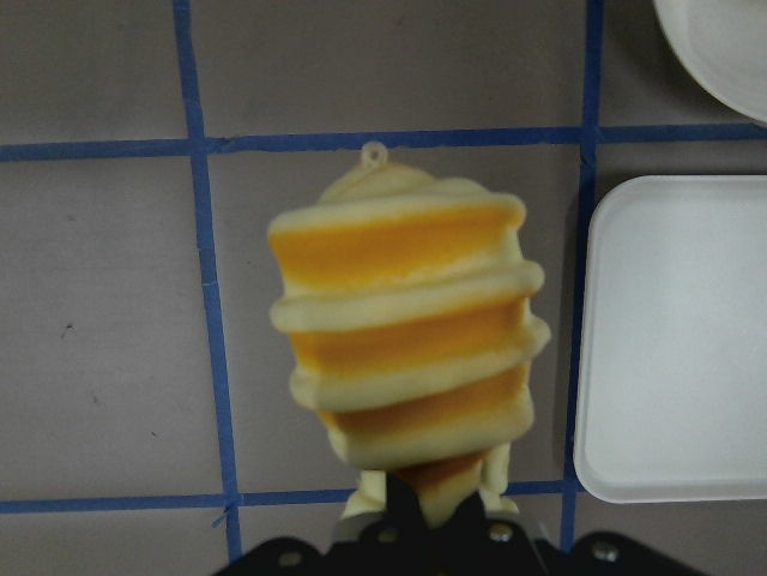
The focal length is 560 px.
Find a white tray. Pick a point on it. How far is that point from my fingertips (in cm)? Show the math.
Where the fingertips would meet: at (426, 488), depth ≈ 16.0 cm
White tray: at (672, 419), depth ≈ 38.4 cm
Forward = object depth − fingertip depth = 38.4 − 16.0 = 22.4 cm
Right of the fingertips ≈ 18.6 cm
Down from the fingertips ≈ 3.3 cm
Distance = √(forward² + right² + down²) = √(22.4² + 18.6² + 3.3²) = 29.3 cm
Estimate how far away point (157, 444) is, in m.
0.38
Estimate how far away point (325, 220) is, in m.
0.12
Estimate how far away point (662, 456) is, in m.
0.39
